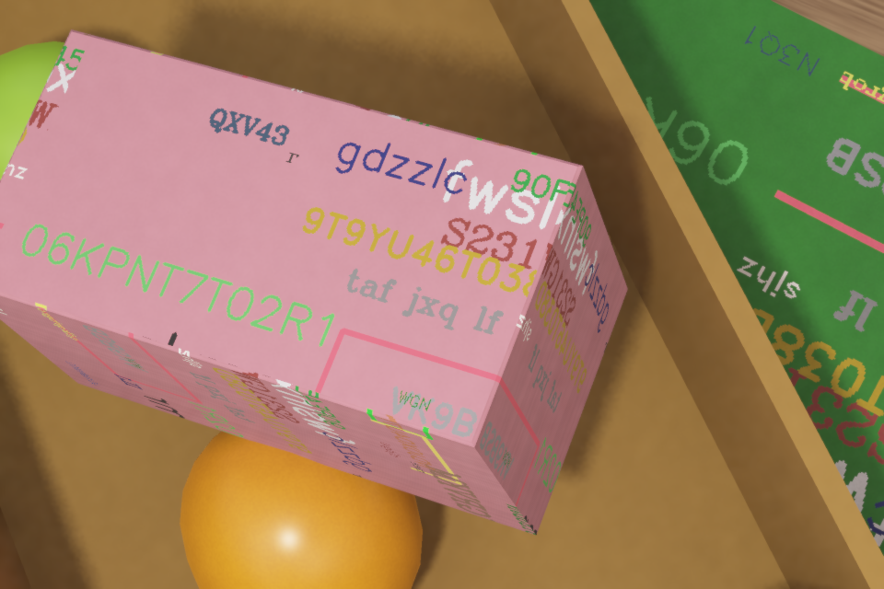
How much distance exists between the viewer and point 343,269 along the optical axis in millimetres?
422

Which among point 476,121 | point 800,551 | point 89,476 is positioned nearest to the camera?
point 800,551

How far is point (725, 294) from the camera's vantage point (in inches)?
19.33

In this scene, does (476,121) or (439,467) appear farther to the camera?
(476,121)

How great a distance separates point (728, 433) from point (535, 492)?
3.74 inches

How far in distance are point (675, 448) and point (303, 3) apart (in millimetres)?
174

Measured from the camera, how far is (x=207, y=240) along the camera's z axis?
0.432 meters

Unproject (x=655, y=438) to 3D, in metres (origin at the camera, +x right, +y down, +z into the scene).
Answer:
(0.059, 0.040, 0.553)

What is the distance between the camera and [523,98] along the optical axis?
0.588 metres

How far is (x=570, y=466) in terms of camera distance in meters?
0.551

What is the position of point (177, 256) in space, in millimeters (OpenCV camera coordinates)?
(-57, -8, 432)

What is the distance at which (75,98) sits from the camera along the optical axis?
0.452m

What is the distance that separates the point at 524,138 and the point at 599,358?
4.81 inches

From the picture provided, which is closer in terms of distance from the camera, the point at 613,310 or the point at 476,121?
the point at 613,310

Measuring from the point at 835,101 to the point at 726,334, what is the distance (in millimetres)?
124

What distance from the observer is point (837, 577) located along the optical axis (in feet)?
1.607

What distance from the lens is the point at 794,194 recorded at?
581 millimetres

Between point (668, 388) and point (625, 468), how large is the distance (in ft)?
0.086

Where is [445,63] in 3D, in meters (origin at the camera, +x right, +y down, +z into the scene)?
(0.001, -0.069, 0.592)

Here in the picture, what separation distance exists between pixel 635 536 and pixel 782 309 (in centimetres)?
8.0

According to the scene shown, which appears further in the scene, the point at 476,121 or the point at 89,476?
the point at 476,121

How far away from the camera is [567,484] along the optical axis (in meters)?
0.549

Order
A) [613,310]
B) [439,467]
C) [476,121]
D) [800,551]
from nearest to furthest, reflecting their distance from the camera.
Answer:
[439,467] → [613,310] → [800,551] → [476,121]
